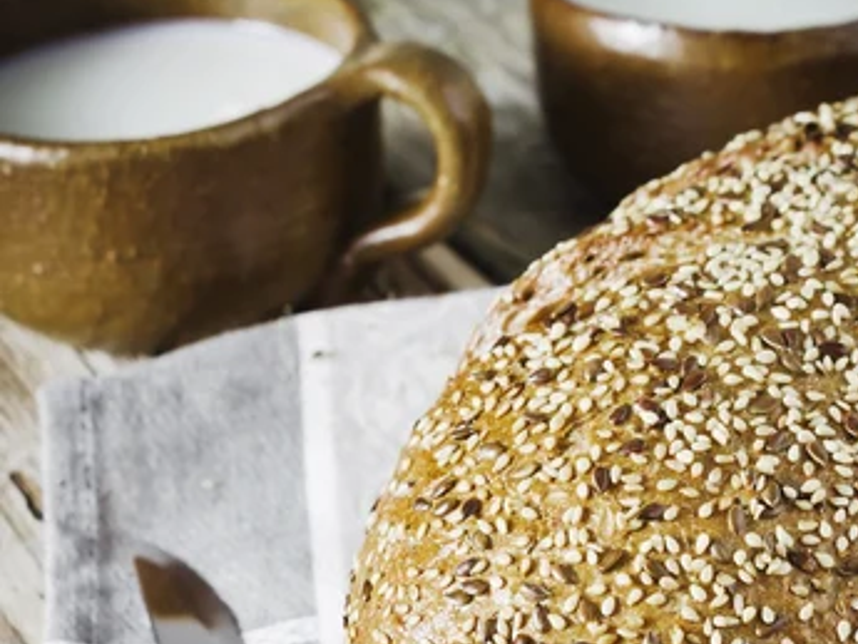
[request] camera to the mug handle at (448, 140) distance pls
Give it in cm.
[reply] 73.4 centimetres
[request] What's the z-distance of the spot at pixel (242, 543) from the camera (cm)?
[reply] 69.6 centimetres
[request] Give me the direct distance from the mug handle at (448, 140) to the spot at pixel (18, 98). Give it in cm.
[reply] 13.2 centimetres
[request] How far is the spot at pixel (359, 433) from where the picture was taken (cm)?
[reply] 70.8 centimetres
[request] Range to the spot at pixel (16, 630) (cm)?
[reply] 68.8 centimetres
